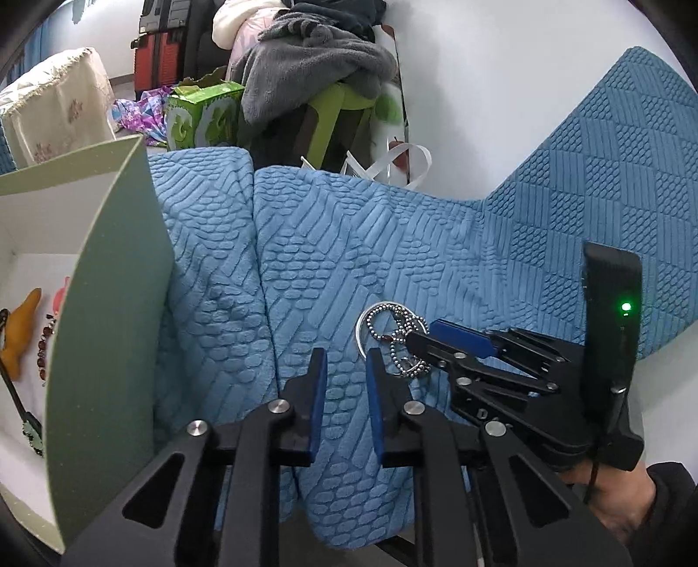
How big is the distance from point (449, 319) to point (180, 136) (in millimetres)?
689

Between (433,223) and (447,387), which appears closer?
(447,387)

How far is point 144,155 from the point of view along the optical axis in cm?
9.2

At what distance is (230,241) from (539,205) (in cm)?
41.1

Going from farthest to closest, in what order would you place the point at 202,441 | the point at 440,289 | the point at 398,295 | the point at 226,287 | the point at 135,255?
the point at 440,289, the point at 398,295, the point at 226,287, the point at 135,255, the point at 202,441

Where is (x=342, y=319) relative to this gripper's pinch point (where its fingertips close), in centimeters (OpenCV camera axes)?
(-0.2, -1.1, 7.8)

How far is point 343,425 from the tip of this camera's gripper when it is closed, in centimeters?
6.8

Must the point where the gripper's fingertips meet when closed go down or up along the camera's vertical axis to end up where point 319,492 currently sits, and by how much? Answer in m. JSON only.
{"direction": "down", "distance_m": 0.096}

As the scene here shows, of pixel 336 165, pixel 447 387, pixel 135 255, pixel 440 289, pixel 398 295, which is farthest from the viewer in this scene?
pixel 336 165

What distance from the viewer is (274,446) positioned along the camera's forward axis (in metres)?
0.067

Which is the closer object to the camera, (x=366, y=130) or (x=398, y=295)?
(x=398, y=295)

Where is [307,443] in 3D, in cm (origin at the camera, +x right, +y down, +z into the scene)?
(-1.1, 4.6, 7.0)

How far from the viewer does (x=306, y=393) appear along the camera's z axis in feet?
0.299

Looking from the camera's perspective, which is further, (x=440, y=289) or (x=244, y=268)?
(x=440, y=289)

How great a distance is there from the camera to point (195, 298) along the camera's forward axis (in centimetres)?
17.1

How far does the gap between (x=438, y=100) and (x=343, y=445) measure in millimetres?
731

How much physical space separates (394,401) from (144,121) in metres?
1.278

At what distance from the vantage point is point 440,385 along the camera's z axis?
21.1 cm

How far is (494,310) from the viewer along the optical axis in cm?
29.1

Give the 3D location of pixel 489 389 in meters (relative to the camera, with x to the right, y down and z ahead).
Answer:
(0.073, 0.051, 0.115)

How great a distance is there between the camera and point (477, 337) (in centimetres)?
17.8

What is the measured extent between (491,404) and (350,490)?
0.110m

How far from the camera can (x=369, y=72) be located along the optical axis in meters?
0.413

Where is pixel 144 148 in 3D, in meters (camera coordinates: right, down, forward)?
(-0.099, -0.069, 0.091)

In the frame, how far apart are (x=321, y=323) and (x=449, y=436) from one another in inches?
5.79

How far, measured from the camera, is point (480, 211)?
1.316ft

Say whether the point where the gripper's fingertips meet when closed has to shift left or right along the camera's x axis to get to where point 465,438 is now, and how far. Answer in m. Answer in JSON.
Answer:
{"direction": "right", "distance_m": 0.035}
